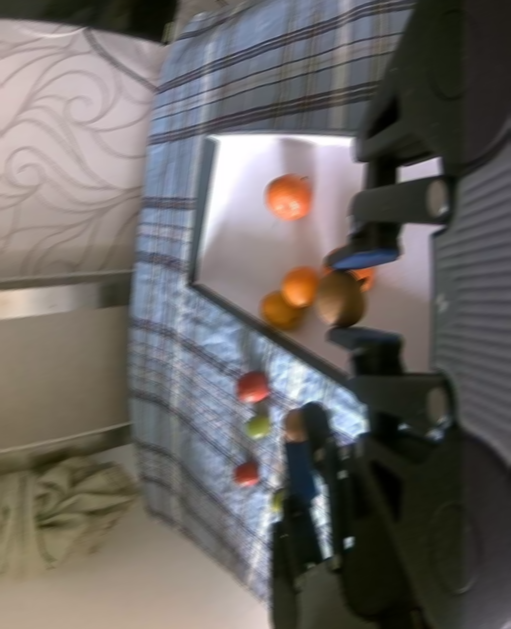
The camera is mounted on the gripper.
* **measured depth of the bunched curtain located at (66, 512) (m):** 0.56
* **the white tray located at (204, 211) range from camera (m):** 0.37
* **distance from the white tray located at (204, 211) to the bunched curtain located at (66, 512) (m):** 0.63
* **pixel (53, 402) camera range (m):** 0.61
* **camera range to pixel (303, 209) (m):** 0.28
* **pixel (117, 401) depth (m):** 0.70
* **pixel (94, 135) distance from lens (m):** 0.54
